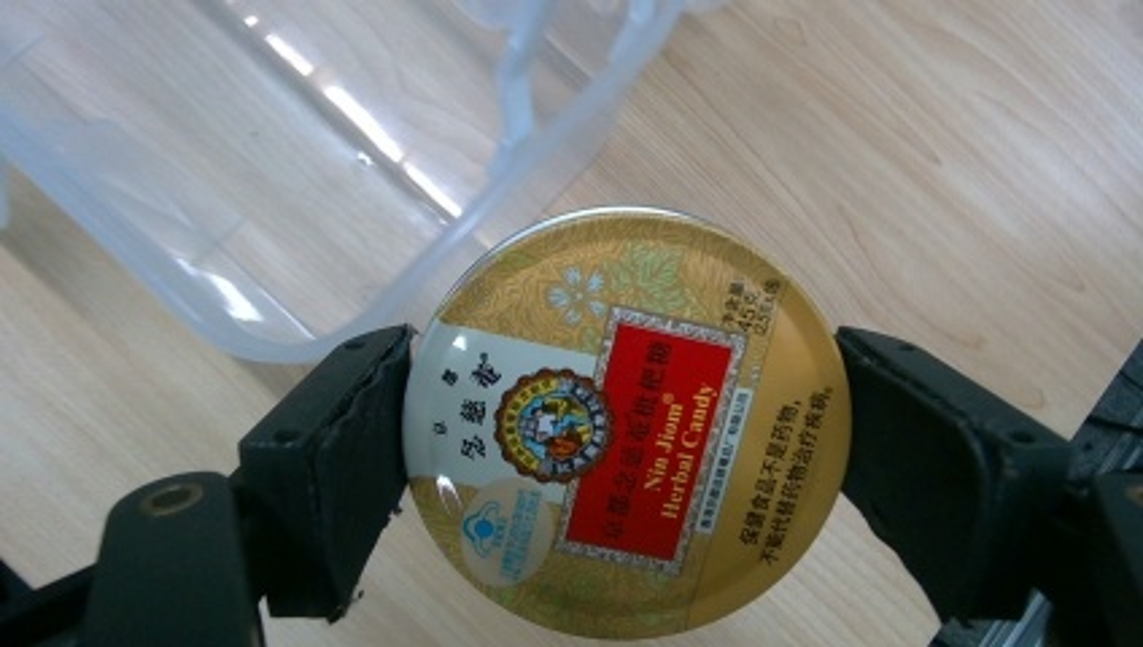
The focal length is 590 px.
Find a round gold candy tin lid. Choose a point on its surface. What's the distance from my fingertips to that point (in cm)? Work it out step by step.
Where the fingertips would meet: at (616, 368), depth ≈ 11.2 cm
Round gold candy tin lid: at (629, 397), depth ≈ 8.4 cm
Forward = object depth - fingertip depth = 8.4 - 11.2 = -2.8 cm
Right of the fingertips ≈ 0.0 cm
Down from the fingertips ≈ 0.2 cm
Straight-line distance = sqrt(forward^2 + right^2 + down^2) = sqrt((-2.8)^2 + 0.0^2 + 0.2^2) = 2.8 cm
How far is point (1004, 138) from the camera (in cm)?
30.3
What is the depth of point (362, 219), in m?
0.26
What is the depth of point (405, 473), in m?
0.09
